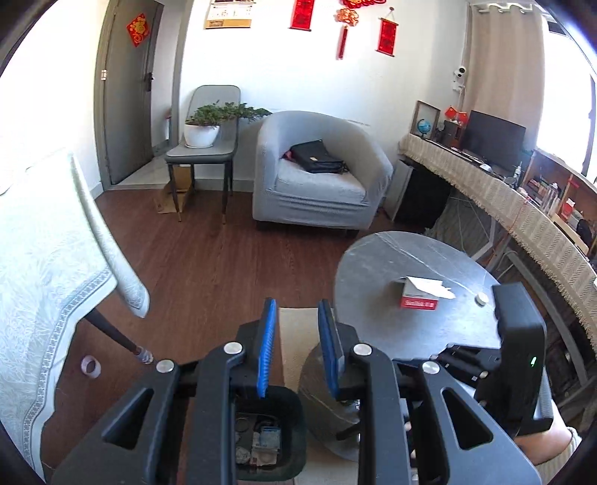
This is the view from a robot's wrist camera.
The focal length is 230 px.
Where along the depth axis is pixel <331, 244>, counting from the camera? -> Approximately 1.341 meters.
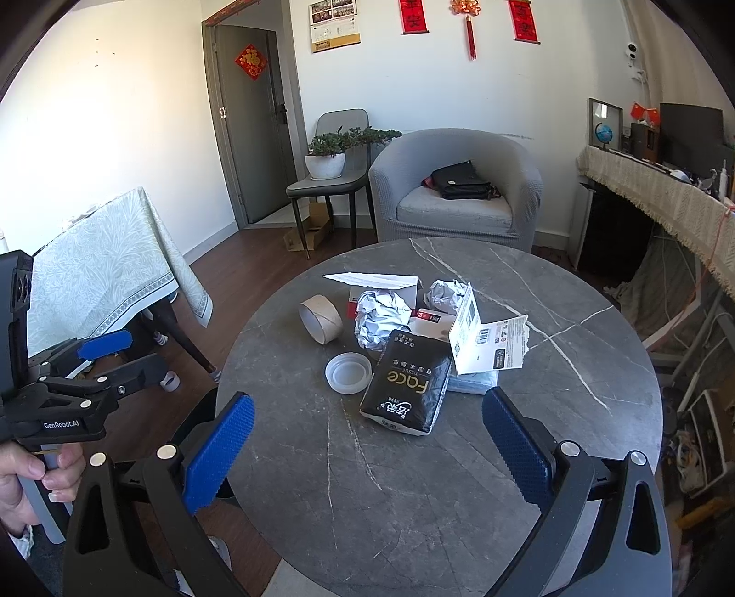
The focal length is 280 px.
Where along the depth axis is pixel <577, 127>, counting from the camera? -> Approximately 0.979 meters.
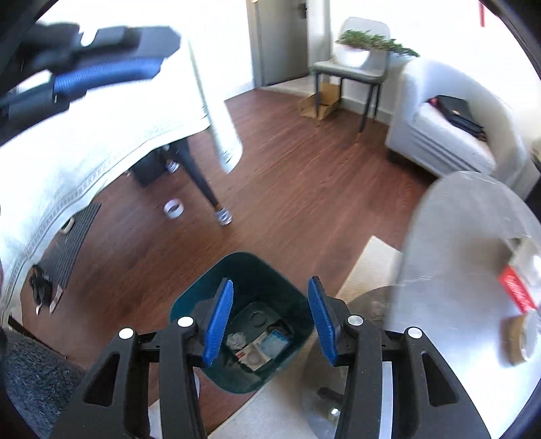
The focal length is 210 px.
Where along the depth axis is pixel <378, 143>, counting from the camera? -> Approximately 1.100 meters.
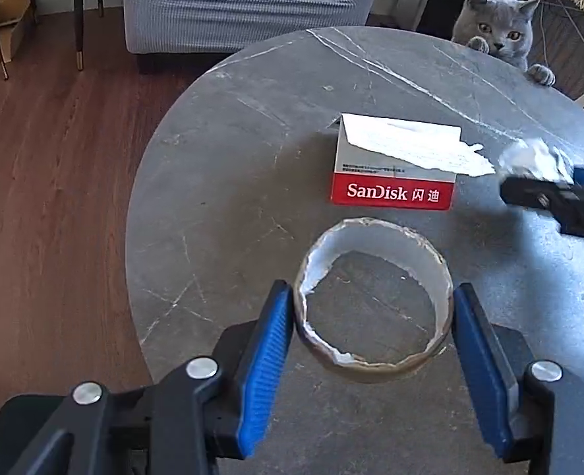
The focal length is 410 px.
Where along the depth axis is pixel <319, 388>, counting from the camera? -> Approximately 0.164 meters.
